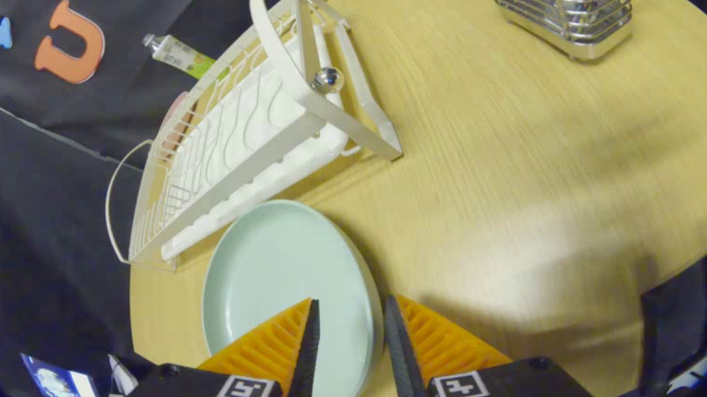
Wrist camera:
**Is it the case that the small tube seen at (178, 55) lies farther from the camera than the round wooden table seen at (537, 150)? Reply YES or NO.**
YES

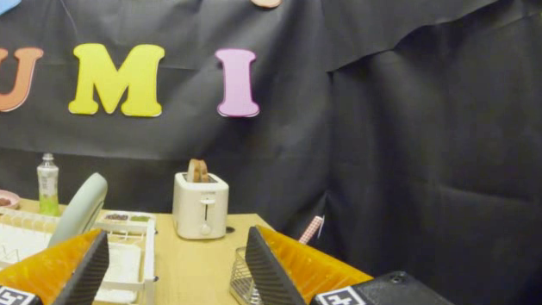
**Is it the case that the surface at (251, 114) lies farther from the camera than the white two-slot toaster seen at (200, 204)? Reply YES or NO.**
YES

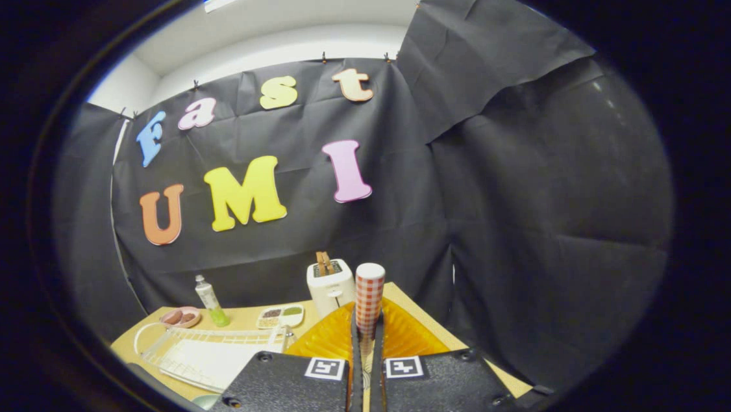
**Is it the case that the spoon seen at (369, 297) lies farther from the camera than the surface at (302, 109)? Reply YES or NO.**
NO

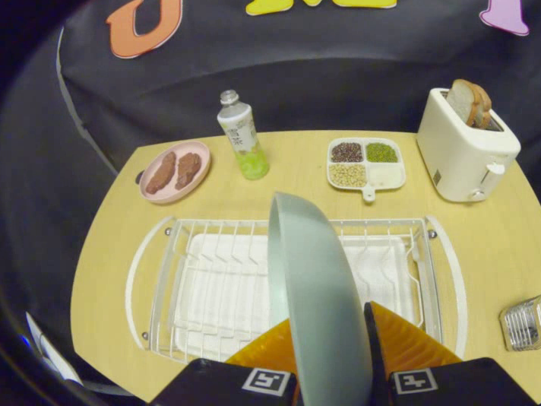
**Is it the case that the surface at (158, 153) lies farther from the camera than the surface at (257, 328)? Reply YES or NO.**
YES

